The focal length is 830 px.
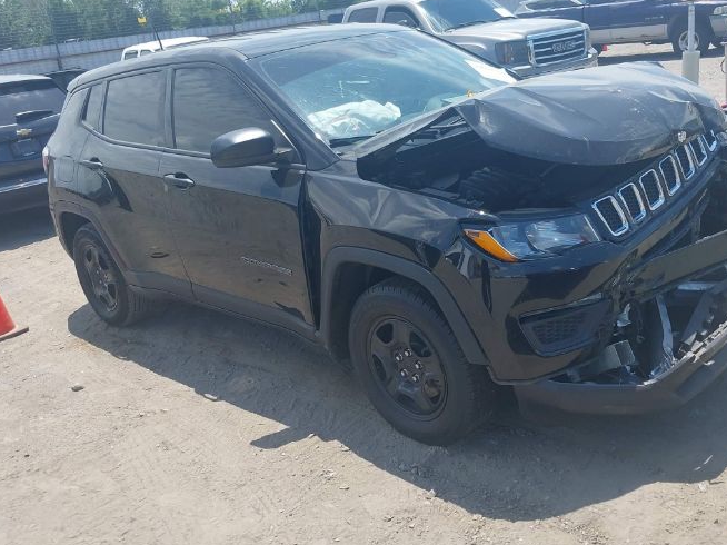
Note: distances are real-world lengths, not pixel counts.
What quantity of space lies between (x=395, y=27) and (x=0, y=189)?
563cm

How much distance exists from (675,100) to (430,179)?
128cm

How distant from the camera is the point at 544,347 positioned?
3.32 m

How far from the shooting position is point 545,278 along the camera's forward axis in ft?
10.6

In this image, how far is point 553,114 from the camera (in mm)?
3521

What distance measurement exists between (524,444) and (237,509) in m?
1.34

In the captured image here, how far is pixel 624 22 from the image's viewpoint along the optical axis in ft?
62.2

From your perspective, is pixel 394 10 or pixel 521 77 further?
pixel 394 10

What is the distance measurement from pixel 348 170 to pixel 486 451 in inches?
57.0

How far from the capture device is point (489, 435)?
396cm

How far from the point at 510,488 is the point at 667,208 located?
4.66 feet

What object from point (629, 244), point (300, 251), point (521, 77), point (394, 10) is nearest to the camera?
point (629, 244)

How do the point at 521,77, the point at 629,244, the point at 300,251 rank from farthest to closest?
the point at 521,77 > the point at 300,251 > the point at 629,244

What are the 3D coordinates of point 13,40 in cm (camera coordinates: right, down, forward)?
(-1098, -729, 2645)

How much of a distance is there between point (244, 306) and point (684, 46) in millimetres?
16282

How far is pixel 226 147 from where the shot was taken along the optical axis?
12.7 ft

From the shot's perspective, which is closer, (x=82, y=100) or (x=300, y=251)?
(x=300, y=251)

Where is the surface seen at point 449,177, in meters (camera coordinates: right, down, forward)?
(0.37, -0.41, 3.57)

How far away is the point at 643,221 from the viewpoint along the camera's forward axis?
3.53 metres

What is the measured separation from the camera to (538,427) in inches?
156

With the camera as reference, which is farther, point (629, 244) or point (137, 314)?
point (137, 314)

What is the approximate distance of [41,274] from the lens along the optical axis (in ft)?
26.4

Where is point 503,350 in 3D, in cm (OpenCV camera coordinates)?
(57, 32, 335)
